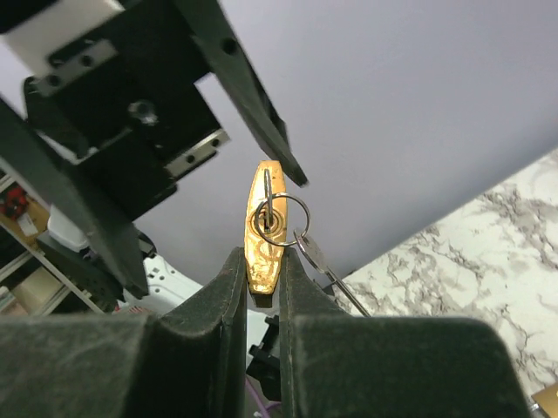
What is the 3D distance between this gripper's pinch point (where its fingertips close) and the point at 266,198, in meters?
0.03

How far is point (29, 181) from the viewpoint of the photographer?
166mm

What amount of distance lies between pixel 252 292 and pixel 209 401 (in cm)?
6.5

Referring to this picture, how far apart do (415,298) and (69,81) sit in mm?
541

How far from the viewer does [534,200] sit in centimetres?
56.5

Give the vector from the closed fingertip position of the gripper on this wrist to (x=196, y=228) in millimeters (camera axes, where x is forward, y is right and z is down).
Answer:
(555, -168, 17)

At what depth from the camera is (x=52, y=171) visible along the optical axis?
0.17 metres

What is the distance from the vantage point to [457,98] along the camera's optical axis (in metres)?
0.64

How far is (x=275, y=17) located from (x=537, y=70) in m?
0.50

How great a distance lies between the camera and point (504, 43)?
61.6cm

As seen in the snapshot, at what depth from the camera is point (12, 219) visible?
195.1cm

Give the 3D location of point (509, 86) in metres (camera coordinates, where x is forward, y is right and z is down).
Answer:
(0.643, 0.434, -0.236)

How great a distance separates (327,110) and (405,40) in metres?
0.18

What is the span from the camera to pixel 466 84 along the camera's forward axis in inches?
25.02

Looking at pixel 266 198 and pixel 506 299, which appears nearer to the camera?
pixel 266 198

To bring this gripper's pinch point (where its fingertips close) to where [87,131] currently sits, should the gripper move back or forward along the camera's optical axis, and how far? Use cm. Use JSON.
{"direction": "forward", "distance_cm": 3.7}

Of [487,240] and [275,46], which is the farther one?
[275,46]

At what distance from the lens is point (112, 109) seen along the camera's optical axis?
0.614 feet

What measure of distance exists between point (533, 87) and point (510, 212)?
10.53 inches

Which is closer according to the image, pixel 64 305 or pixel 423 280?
pixel 423 280

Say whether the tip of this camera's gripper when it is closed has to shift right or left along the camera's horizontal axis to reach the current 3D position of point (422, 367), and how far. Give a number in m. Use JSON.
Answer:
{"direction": "right", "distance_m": 0.019}

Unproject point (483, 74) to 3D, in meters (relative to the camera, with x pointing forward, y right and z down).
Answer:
(0.632, 0.378, -0.255)

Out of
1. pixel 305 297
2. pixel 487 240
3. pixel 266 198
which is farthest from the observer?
pixel 487 240

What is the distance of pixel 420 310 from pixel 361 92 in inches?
15.41

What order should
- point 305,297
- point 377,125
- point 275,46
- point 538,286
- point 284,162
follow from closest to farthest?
point 305,297 < point 284,162 < point 538,286 < point 275,46 < point 377,125

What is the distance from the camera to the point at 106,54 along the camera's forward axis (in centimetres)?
17.5

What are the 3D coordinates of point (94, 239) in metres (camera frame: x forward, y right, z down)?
(0.160, -0.088, 0.014)
